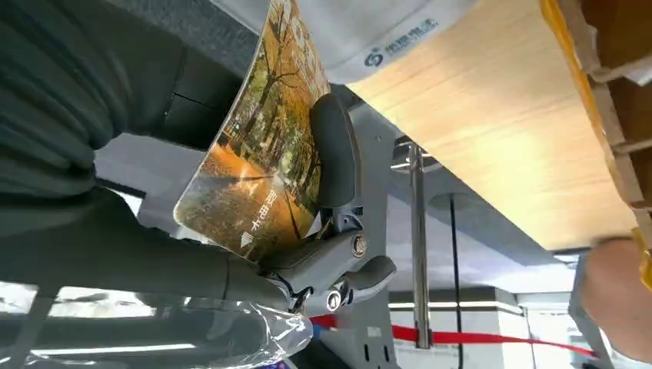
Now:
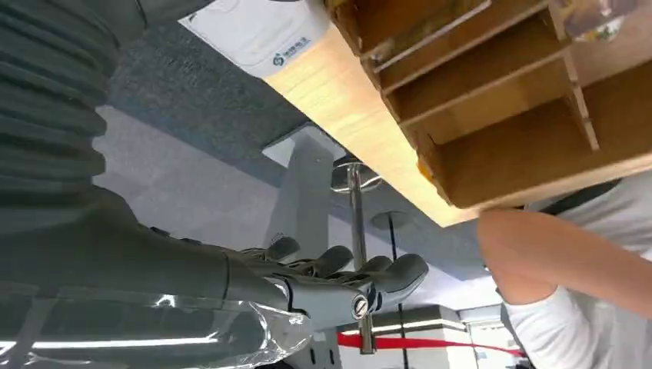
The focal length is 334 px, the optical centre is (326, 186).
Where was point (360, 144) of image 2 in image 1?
[462, 165]
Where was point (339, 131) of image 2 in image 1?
[437, 148]
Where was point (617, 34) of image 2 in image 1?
out of view
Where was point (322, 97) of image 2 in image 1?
[427, 105]
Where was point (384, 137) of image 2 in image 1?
[505, 156]
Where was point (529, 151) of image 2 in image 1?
out of view
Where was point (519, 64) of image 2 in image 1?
out of view
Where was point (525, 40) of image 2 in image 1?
out of view
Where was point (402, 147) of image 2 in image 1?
[528, 169]
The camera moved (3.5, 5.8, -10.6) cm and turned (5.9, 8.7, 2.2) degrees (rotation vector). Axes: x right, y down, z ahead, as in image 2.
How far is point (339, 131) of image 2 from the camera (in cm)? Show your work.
Same point in image 1: (437, 148)
Lens distortion: small
With the camera's turn undone = (437, 148) rotated by (-5.9, -8.7, -2.2) degrees = (382, 180)
Disparity in y = 180 - 131 = 49 px
Pixels from centre = 180 - 186 = -6 px
Depth = (focal length * move down - pixels from centre * move ahead) / disparity = (334 * 5.8 - (-6) * (-10.6)) / 49 = (1937.2 - 63.6) / 49 = 1873.6 / 49 = 38.2 cm
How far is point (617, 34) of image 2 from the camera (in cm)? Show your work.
Same point in image 1: out of view, so can't triangulate
Depth ~ 21.0 cm
